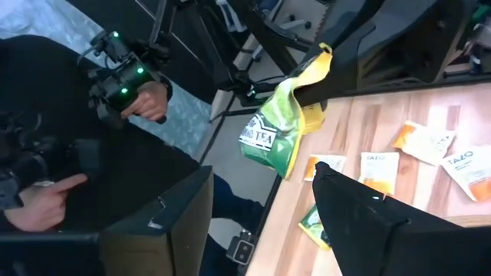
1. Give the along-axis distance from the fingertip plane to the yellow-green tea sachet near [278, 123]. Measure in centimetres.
1.7 centimetres
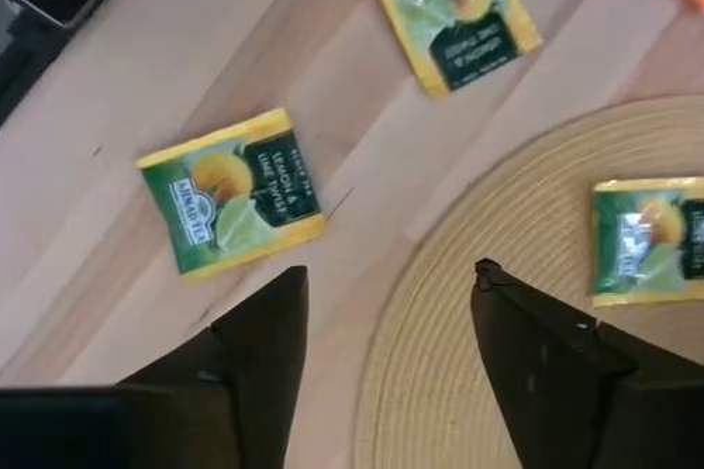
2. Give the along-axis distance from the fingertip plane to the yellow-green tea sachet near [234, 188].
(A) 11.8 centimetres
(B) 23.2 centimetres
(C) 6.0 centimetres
A
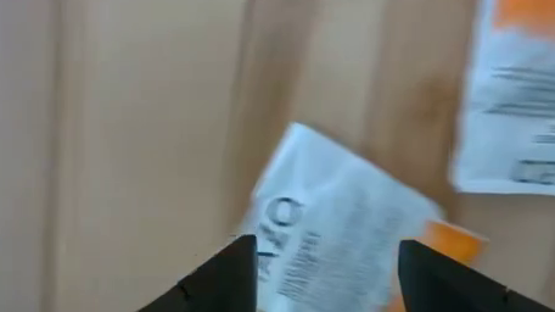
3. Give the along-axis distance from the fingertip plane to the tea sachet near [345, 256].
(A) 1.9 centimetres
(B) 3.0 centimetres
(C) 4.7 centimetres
B
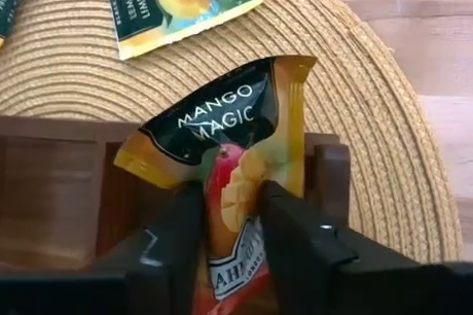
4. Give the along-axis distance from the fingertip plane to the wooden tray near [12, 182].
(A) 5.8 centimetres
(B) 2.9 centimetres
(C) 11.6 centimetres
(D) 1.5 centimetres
A
